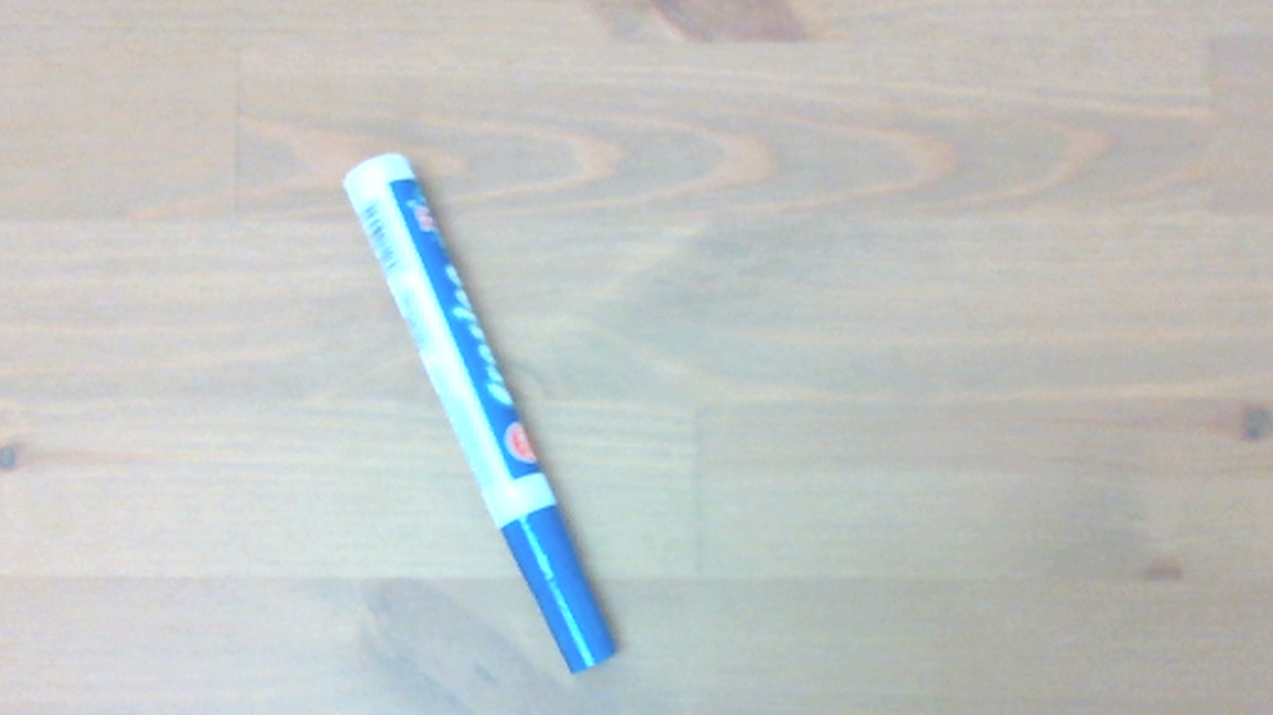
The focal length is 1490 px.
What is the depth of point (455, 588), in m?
0.38
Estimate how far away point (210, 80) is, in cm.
38.1
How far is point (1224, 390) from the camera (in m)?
0.37
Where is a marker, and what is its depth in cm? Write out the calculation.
Pixel: (386, 196)
Edge pixels: (370, 159), (594, 664)
Apparent size = √((594 − 370)² + (664 − 159)²) = 552 px
Actual size ≈ 13.6 cm
Depth = focal length × actual size / apparent size = 1490 × 13.6 / 552 = 36.7 cm
